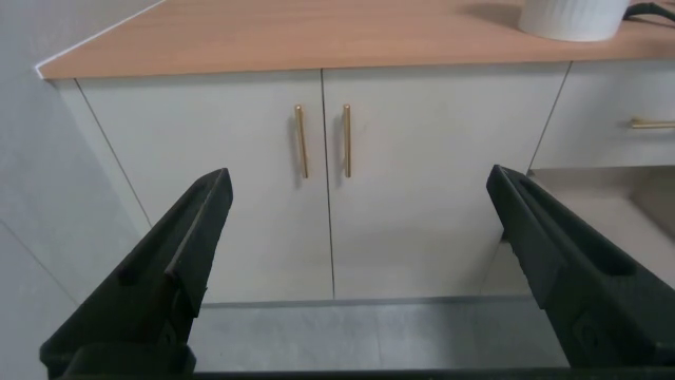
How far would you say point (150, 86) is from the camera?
1.692 ft

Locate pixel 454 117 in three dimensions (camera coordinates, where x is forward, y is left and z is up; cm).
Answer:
(56.6, -19.3, 12.2)

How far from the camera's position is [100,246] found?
0.61 metres

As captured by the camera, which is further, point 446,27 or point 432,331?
point 432,331

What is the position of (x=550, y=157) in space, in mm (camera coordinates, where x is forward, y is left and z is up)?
(630, -390, 63)

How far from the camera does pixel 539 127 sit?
585 mm

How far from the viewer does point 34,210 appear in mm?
473

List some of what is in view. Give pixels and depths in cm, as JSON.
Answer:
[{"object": "cupboard doors", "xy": [322, 141], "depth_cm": 59.1}]

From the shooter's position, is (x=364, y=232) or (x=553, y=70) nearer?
(x=553, y=70)

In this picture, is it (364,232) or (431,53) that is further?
(364,232)

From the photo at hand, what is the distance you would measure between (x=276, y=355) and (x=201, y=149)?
62.9 centimetres

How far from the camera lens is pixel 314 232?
74.5 centimetres

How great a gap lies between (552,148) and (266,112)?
0.50 m

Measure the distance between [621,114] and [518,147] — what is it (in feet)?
0.55

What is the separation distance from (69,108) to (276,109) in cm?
32.2

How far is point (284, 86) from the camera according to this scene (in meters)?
0.52

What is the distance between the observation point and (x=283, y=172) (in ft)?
2.07

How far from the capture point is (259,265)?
815 mm
